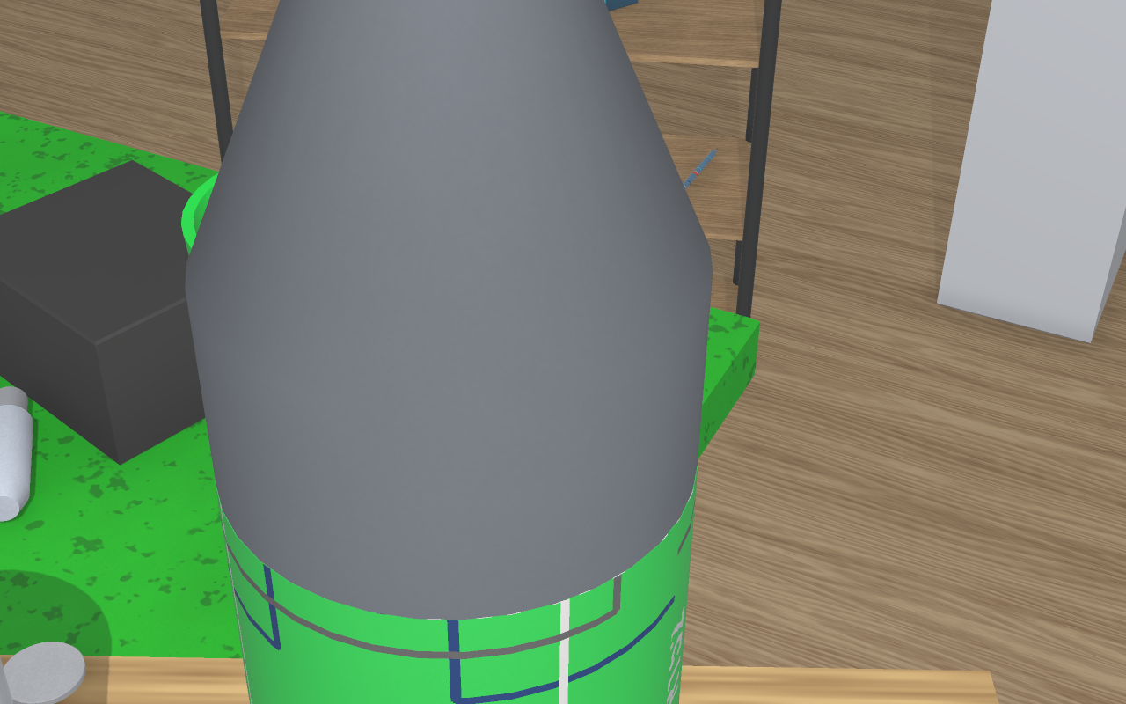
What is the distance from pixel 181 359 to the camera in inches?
18.82

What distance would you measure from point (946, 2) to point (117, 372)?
8.519ft

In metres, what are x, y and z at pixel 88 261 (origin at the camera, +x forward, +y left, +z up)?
(0.485, 0.149, 0.028)

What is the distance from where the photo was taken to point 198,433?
49.1 cm

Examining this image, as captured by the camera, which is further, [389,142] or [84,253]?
[84,253]

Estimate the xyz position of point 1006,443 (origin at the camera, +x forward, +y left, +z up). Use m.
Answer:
(1.784, -0.514, -0.105)

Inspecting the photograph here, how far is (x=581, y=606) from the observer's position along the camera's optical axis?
22.0 centimetres

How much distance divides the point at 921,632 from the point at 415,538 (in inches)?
55.42

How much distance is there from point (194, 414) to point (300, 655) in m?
0.28

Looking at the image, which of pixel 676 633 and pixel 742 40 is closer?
pixel 676 633

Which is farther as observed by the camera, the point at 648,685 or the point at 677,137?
the point at 677,137

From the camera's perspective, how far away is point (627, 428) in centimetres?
20.7

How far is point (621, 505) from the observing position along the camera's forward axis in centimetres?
21.4

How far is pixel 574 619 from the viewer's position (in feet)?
0.72

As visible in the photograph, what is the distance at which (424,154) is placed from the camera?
186 millimetres

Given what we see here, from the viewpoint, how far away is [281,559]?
0.718 feet

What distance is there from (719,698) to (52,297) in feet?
0.77
